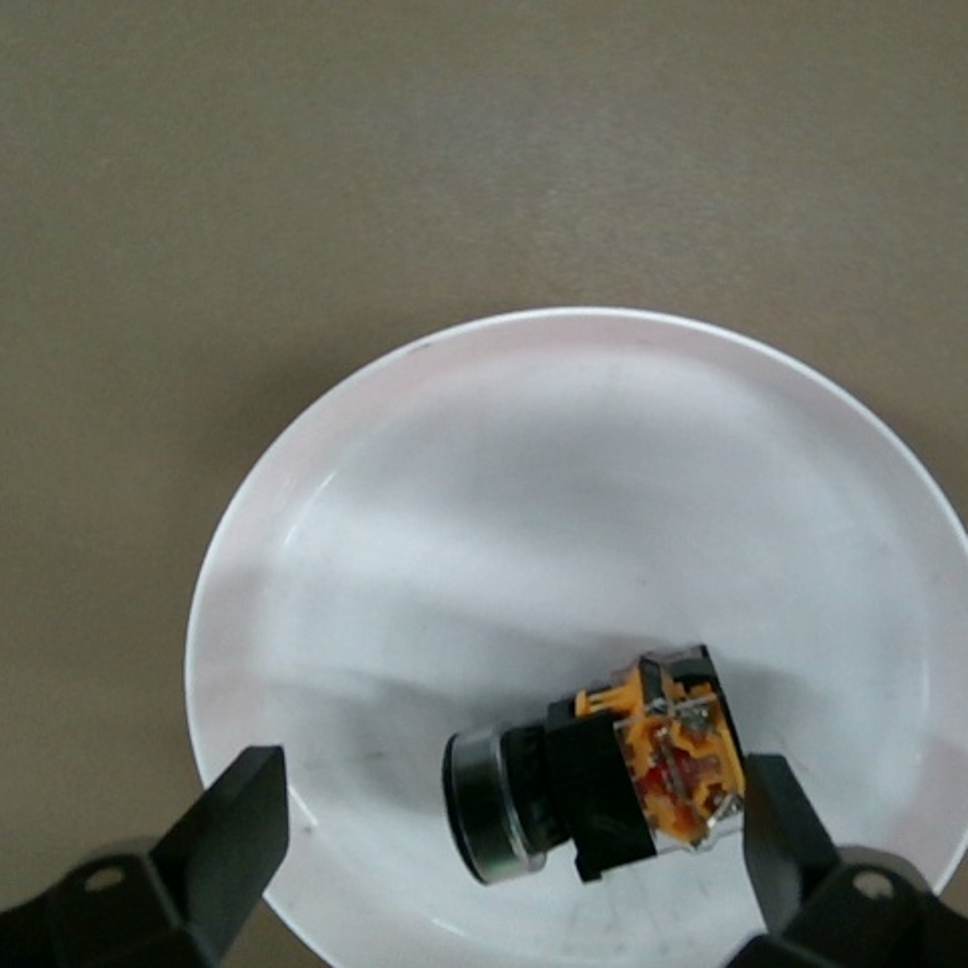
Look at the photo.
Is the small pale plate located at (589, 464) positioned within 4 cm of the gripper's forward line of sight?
Nope.

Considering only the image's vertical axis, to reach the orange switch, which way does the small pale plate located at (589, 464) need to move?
down

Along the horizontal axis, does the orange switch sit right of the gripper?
Yep.

